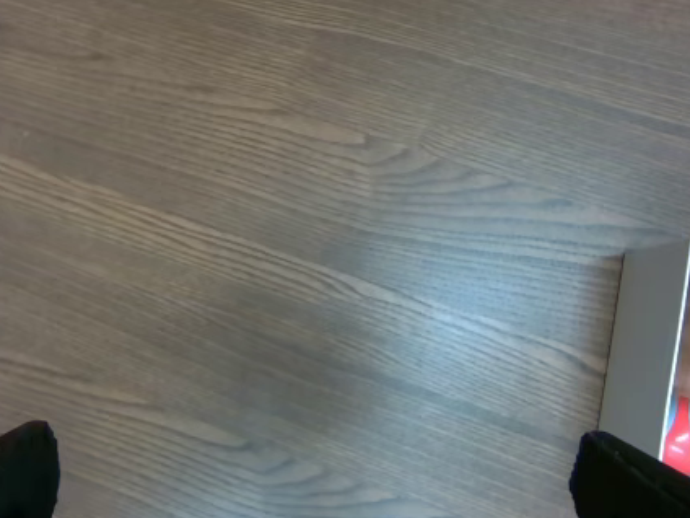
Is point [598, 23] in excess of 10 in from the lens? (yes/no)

Yes.

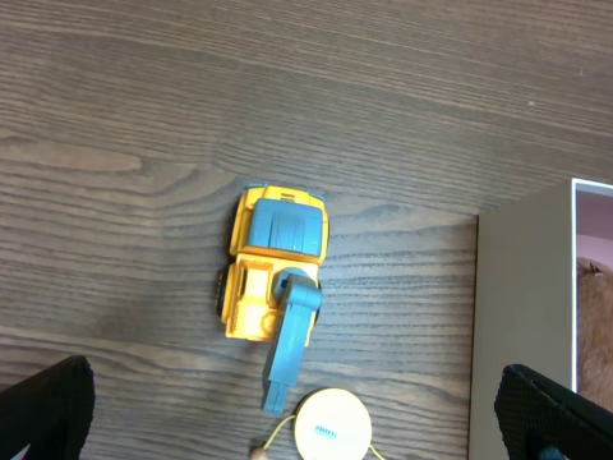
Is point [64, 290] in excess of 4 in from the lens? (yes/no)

Yes.

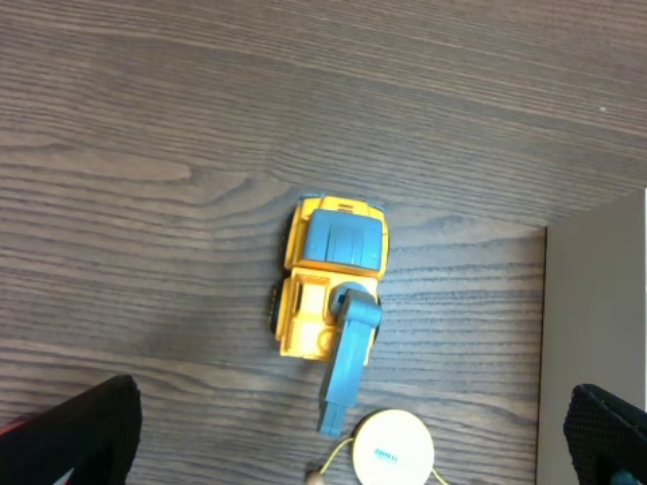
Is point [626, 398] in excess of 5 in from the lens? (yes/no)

Yes.

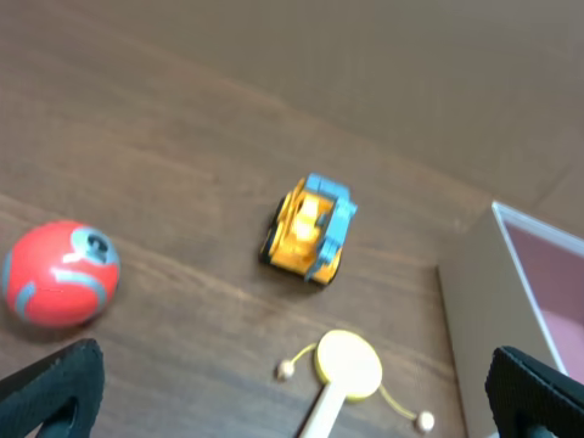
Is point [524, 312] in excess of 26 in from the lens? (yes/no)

No.

